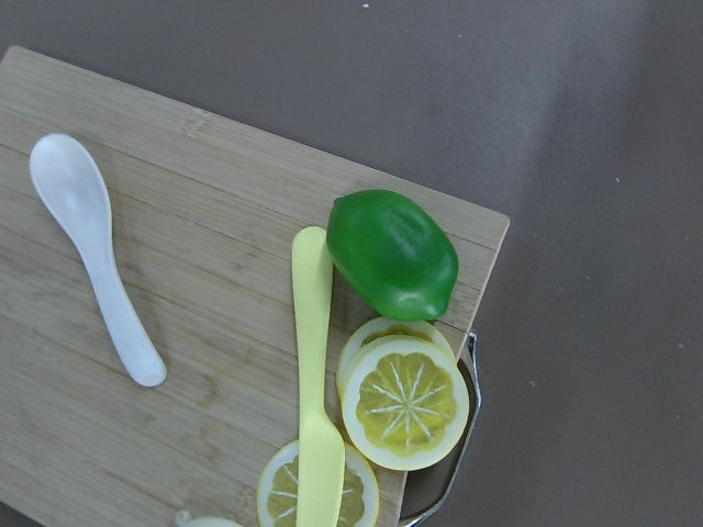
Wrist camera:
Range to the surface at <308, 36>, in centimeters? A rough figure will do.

32

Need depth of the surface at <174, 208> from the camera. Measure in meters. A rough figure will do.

0.29

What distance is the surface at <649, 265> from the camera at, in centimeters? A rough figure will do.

27

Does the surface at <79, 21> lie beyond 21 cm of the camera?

yes

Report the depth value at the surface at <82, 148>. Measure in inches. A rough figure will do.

11

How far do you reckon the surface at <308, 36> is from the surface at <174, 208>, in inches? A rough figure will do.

5

